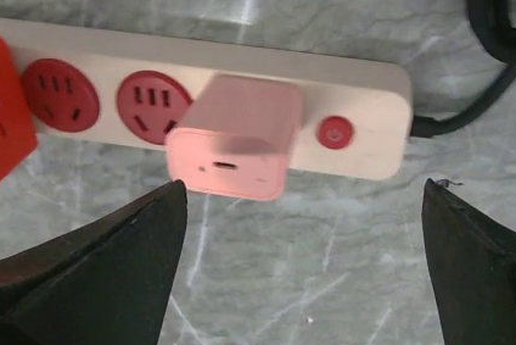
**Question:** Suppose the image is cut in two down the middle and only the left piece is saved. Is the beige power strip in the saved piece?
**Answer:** no

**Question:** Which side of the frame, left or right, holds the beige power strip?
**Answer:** right

